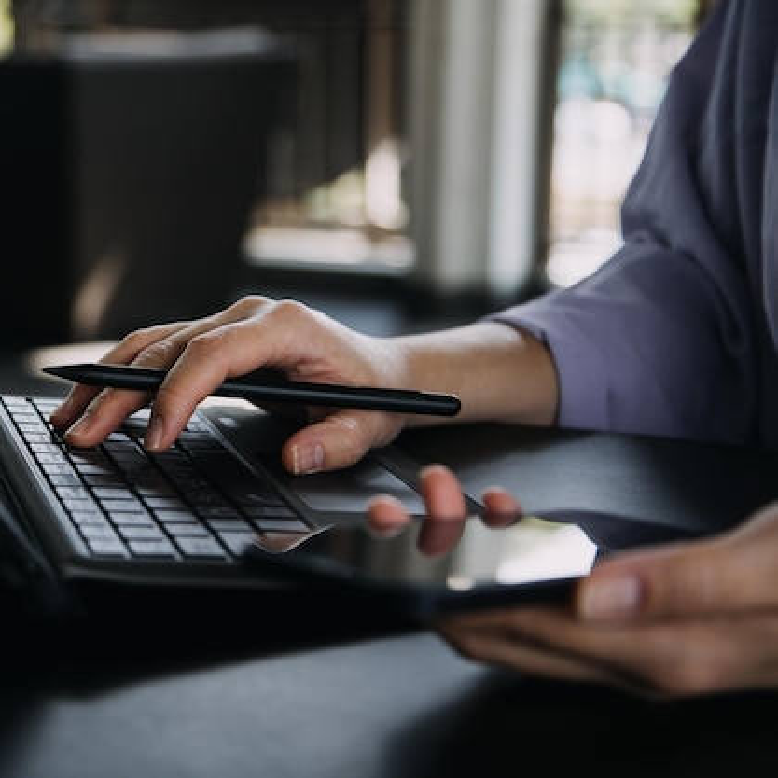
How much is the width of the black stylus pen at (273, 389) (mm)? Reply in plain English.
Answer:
The black stylus pen at (273, 389) has a width of 8 millimeters.
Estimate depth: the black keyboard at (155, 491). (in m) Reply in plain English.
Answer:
In camera coordinates, the black keyboard at (155, 491) has a depth of 0.77 meters.
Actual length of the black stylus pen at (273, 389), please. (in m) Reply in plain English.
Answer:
At its longest, the black stylus pen at (273, 389) measures roughly 0.15 meters.
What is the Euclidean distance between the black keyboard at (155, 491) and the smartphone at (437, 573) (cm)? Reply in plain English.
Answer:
In the real scene, the black keyboard at (155, 491) and the smartphone at (437, 573) are separated by 15 centimeters, point to point.
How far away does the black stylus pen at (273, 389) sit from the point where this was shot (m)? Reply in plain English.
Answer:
The black stylus pen at (273, 389) sits 0.83 meters from the camera.
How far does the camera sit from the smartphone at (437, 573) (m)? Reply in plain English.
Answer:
The depth of the smartphone at (437, 573) is 0.64 meters.
